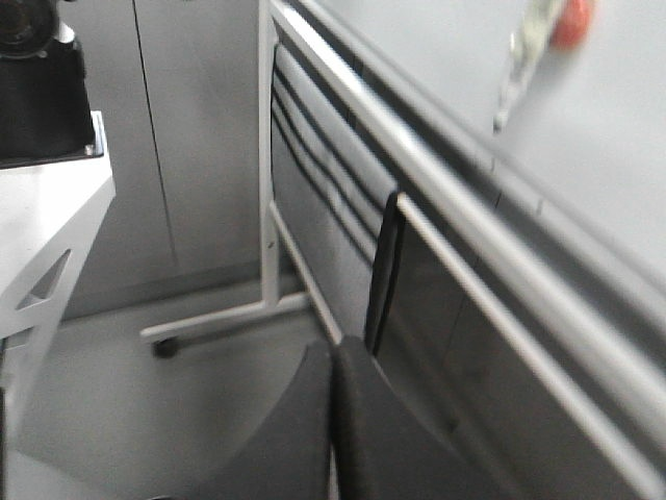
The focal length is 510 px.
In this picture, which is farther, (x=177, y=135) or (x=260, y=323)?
(x=260, y=323)

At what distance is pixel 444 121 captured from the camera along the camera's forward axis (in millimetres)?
355

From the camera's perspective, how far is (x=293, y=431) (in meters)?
0.077

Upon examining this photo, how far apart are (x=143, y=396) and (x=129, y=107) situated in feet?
1.748

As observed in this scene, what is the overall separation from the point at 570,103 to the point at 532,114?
0.085 feet

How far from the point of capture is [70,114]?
387 millimetres

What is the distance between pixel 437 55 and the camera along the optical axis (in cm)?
35.0

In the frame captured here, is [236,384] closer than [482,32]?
No

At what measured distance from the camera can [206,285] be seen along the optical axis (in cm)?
105.9

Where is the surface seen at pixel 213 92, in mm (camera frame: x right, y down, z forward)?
(-211, -251, 874)

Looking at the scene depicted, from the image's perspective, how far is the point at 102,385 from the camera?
0.973 m

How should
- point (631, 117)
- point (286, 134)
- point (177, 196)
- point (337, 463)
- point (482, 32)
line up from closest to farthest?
point (337, 463) < point (631, 117) < point (482, 32) < point (286, 134) < point (177, 196)

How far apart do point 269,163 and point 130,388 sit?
512 millimetres

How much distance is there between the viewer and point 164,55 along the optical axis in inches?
32.69

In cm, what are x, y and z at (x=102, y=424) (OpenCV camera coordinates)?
(-43.0, 33.9, 94.1)

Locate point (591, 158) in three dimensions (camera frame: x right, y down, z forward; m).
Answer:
(0.127, -0.040, 0.256)

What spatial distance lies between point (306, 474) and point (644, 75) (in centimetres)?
23.4

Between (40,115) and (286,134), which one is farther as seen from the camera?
(286,134)

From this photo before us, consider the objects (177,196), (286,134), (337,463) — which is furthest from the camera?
(177,196)

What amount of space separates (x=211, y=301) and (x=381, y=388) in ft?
3.391

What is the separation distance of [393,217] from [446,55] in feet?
0.524

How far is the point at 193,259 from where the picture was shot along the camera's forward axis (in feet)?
3.306

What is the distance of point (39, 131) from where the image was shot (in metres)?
0.380
